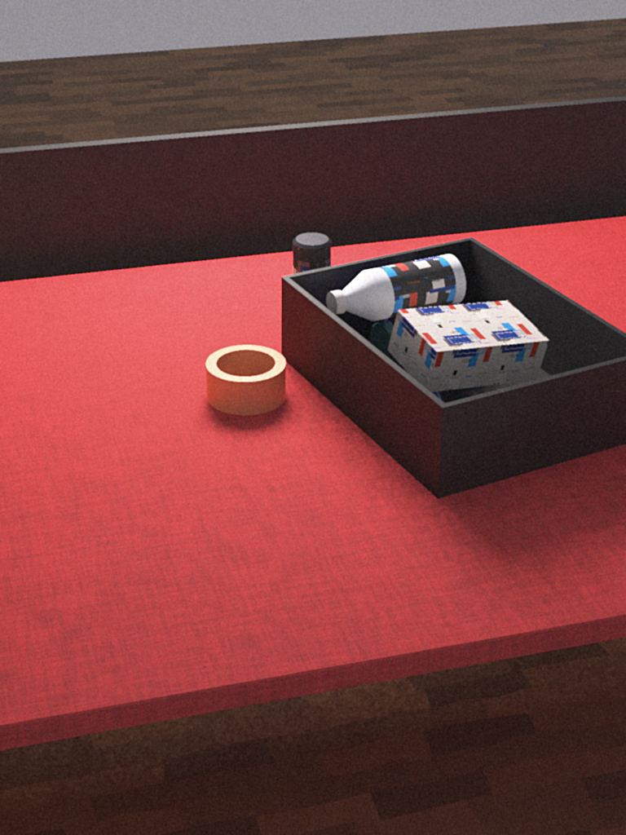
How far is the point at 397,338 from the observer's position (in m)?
1.794

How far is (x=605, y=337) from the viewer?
181.8 centimetres

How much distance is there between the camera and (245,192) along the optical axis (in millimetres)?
2319

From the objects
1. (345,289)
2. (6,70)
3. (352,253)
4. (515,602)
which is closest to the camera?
(515,602)

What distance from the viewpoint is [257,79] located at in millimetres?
5871

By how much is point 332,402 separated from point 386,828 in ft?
2.675

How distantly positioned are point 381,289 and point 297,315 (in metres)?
0.119

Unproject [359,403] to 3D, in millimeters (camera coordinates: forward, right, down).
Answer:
(1809, 58, -18)

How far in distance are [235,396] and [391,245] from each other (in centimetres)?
59.7

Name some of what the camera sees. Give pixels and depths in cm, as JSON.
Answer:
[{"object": "box", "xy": [467, 345], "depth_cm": 174.7}]

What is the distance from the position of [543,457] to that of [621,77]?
4524 millimetres

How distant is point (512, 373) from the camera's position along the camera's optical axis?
1.802m

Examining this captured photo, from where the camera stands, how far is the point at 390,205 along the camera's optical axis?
94.46 inches

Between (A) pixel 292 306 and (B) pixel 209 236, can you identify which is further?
(B) pixel 209 236

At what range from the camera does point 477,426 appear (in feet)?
5.455

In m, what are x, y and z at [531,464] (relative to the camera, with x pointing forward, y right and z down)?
(1.733, 0.259, 0.055)

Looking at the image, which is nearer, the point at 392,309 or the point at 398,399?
the point at 398,399

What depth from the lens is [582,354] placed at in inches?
73.61
